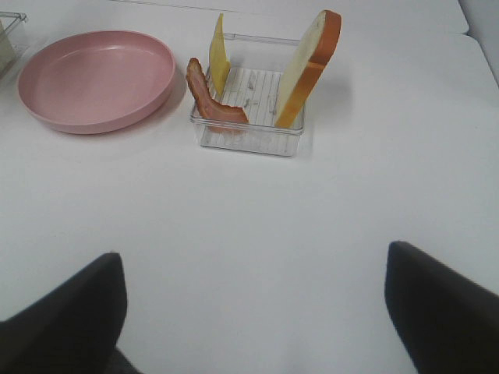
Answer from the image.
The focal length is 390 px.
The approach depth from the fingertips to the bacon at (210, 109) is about 362 mm.
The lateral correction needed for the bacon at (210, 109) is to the left.
